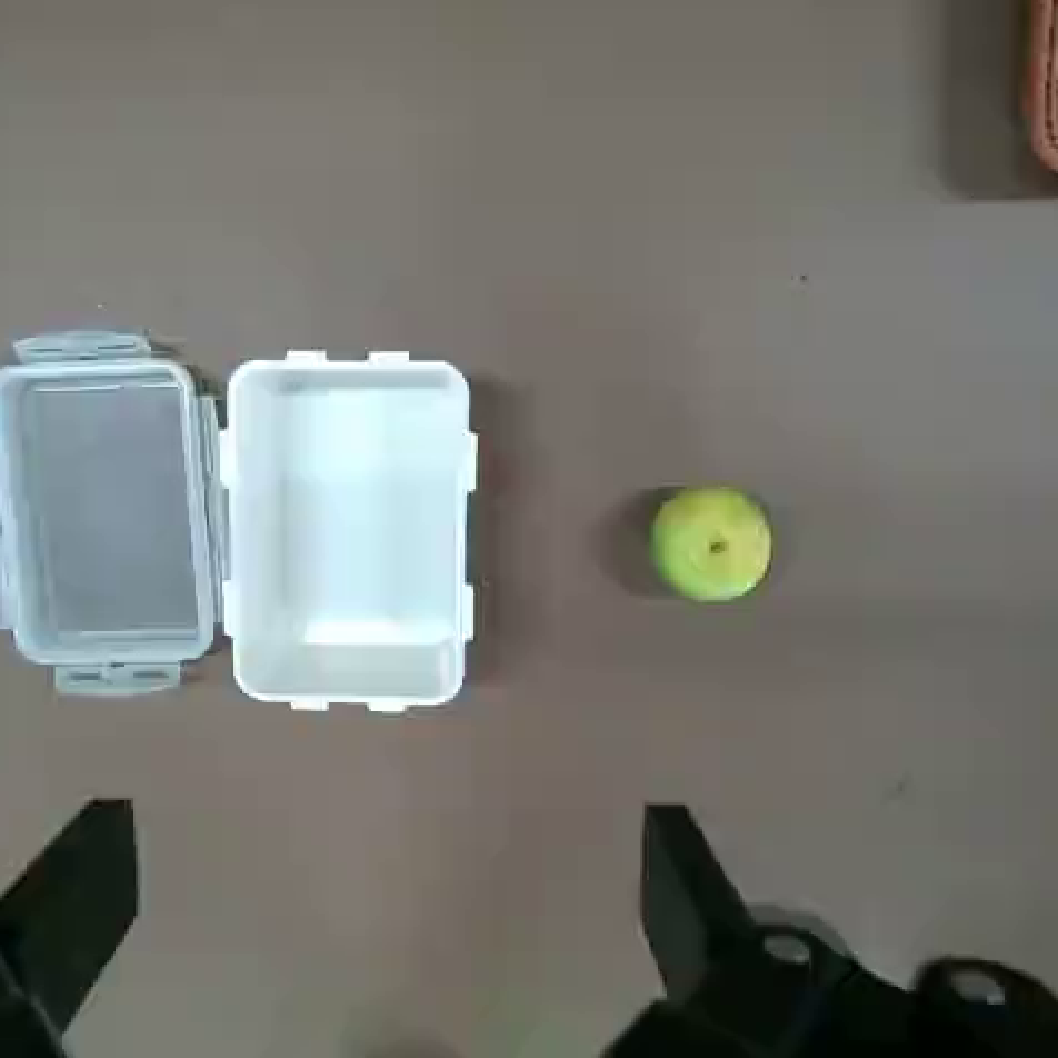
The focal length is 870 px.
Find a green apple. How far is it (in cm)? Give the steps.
Position in the image: (710, 530)
Edge pixels: (652, 544), (770, 544)
Size in the image = 770 - 652 = 118 px
Actual size: about 7.8 cm
Distance from the camera = focal length * actual size / size in the image = 870 * 7.8 / 118 = 57.5 cm
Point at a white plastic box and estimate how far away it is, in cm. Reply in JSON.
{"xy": [136, 525], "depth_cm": 65.1}
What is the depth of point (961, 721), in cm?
65.6
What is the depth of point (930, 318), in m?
0.615
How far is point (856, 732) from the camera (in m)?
0.660
